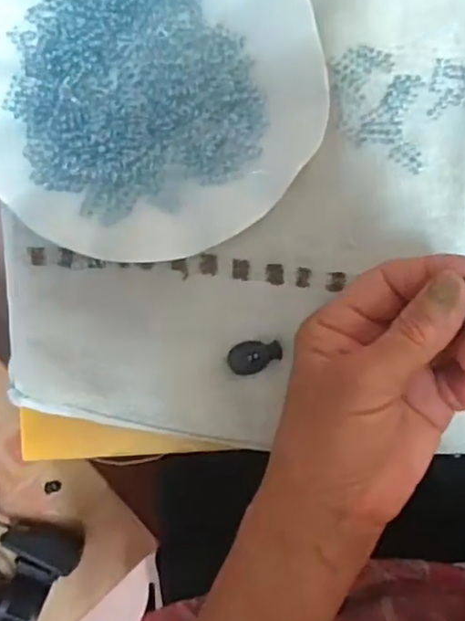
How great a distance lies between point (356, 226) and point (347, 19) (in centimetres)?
11.0

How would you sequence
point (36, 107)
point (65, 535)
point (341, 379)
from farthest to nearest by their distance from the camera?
point (65, 535) > point (36, 107) > point (341, 379)

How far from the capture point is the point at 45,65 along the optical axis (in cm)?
31.6

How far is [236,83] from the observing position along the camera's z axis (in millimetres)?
319

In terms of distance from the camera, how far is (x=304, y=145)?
311 mm

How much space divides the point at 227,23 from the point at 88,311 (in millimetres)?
170

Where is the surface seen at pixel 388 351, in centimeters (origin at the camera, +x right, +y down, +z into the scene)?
(6.4, 1.6, 25.5)

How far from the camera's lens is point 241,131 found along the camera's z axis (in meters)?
0.32

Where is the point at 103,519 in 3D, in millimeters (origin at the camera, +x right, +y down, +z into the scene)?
(-125, 202, 616)

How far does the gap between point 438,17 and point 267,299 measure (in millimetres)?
175

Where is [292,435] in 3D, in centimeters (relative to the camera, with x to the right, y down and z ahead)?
(2.6, 5.3, 27.2)

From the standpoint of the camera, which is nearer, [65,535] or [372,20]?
[372,20]

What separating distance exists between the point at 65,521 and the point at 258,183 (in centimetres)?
43.6

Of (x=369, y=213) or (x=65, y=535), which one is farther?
(x=65, y=535)

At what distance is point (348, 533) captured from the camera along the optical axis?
0.897ft

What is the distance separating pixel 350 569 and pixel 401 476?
4.6 cm

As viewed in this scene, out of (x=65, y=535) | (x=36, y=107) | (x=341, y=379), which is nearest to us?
(x=341, y=379)

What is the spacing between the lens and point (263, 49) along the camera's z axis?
1.043 feet

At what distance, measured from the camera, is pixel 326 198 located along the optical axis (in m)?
0.33

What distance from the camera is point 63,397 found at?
334 mm

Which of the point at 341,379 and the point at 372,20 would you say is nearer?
the point at 341,379

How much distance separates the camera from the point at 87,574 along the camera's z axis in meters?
0.61

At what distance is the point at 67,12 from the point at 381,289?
0.22 metres
